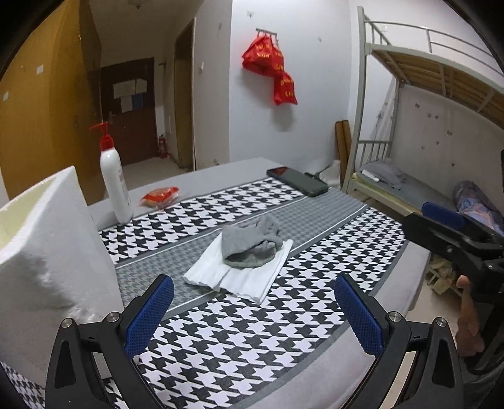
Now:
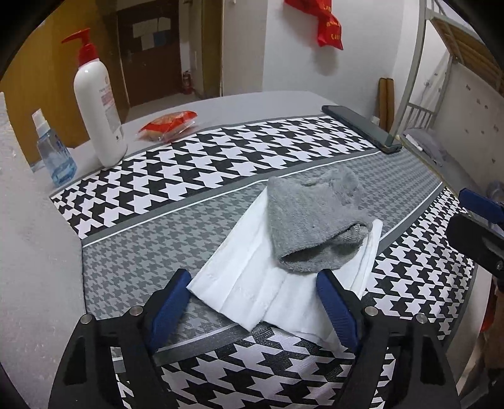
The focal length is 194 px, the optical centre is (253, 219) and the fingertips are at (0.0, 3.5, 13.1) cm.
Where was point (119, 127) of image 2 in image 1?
[128, 196]
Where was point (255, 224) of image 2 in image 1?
[215, 248]
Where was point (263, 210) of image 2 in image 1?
[219, 242]
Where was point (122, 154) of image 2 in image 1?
[131, 215]
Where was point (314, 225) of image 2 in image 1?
[241, 243]
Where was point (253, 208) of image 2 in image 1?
[214, 242]
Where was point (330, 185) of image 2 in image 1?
[256, 224]
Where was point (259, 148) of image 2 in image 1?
[219, 210]
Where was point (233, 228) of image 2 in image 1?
[204, 252]
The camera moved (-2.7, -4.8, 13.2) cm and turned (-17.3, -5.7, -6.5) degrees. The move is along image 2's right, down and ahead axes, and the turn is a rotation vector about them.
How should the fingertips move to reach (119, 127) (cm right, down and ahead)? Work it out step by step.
In image 1: (128, 196)
Lens distortion: too large to triangulate
Estimated depth ≈ 19.2 cm
Right of the camera ≈ -17.9 cm
Down from the camera ≈ -12.2 cm
Offset = (right, down, depth) - fingertips = (-17.9, -12.2, 19.2) - (0.0, 3.5, 13.1) = (-17.9, -15.7, 6.1) cm
Between the fingers? no
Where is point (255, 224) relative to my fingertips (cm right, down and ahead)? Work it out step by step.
In image 1: (215, 248)
Lens distortion: small
Corrected for the turn = (215, 248) rotated by (17.3, 5.7, 6.5) degrees = (235, 186)
Shift in y = 186 - 224 = -38 px
Pixels from centre = 186 - 219 = -33 px
Depth = (focal length * move down - pixels from centre * move ahead) / shift = (194 * (-4.8) - (-33) * 13.2) / (-38) = (-931.2 - (-435.6)) / (-38) = -495.6 / (-38) = 13.0 cm
Right of the camera = (x - centre x) * depth / focal length = (255 - 253) * 13.0 / 194 = 0.1 cm
Down from the camera = (y - centre y) * depth / focal length = (224 - 219) * 13.0 / 194 = 0.3 cm
Offset = (right, down, depth) - fingertips = (0.1, 0.3, 13.0) - (0.0, 3.5, 13.1) = (0.1, -3.2, -0.1) cm
Between the fingers? no
